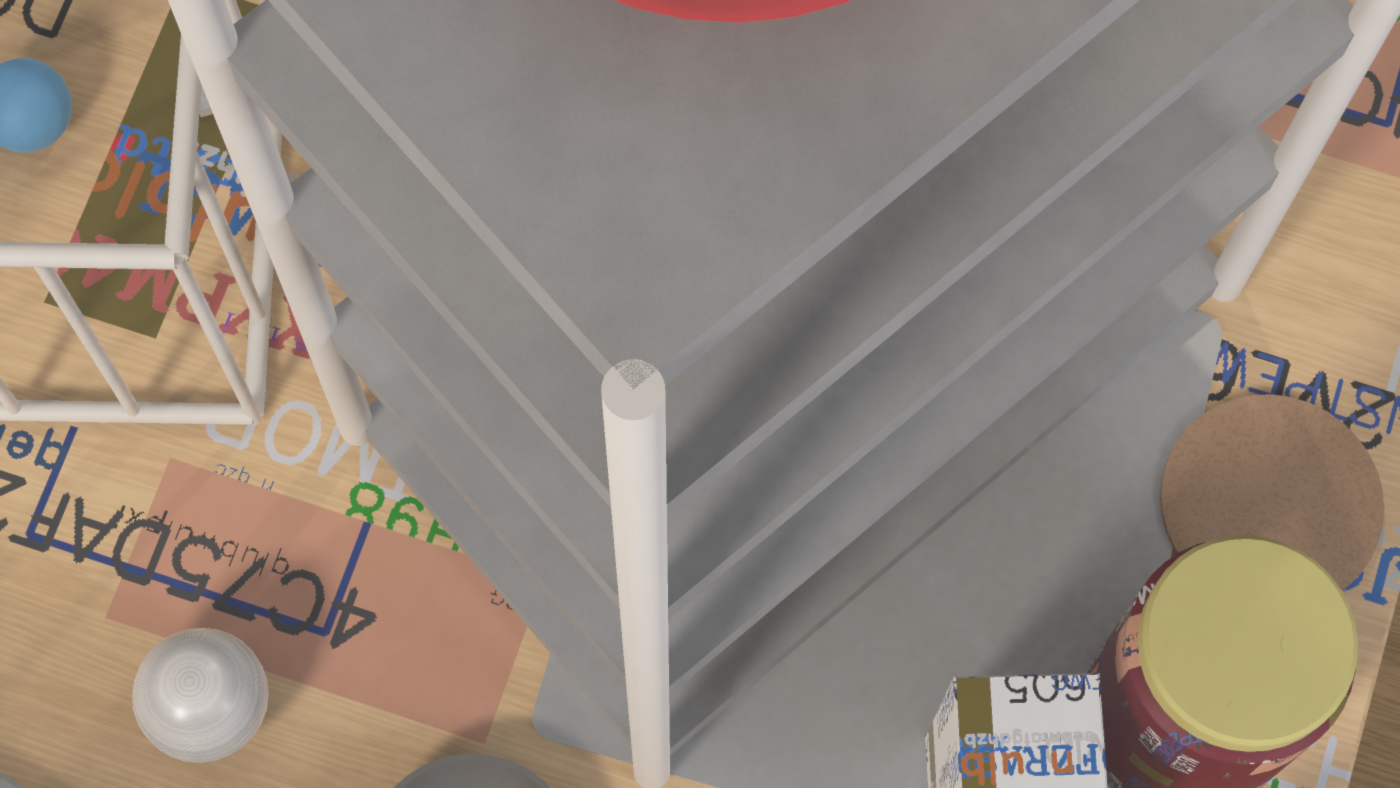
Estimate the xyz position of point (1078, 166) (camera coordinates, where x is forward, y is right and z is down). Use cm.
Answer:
(84.0, 11.5, -6.9)

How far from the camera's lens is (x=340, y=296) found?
4.125 feet

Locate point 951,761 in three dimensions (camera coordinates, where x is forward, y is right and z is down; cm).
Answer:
(109.0, 9.9, 14.5)

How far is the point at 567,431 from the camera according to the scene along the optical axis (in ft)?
2.663

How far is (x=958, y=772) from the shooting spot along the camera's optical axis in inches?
41.92

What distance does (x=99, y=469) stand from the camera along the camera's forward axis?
1.232 meters

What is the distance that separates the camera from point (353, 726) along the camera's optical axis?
1.198 meters

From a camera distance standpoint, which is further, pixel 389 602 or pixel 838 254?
pixel 389 602

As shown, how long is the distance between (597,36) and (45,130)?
0.606 metres

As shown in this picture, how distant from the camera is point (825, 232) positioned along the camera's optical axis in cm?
69.2

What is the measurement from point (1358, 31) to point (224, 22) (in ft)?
1.352

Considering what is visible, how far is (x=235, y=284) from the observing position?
1259mm

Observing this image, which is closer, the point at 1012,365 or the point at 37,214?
the point at 1012,365

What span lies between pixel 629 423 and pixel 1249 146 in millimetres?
516

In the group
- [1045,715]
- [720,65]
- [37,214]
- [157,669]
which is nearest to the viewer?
[720,65]

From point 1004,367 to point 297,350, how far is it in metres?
0.340

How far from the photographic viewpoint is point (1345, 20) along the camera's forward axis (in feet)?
3.272
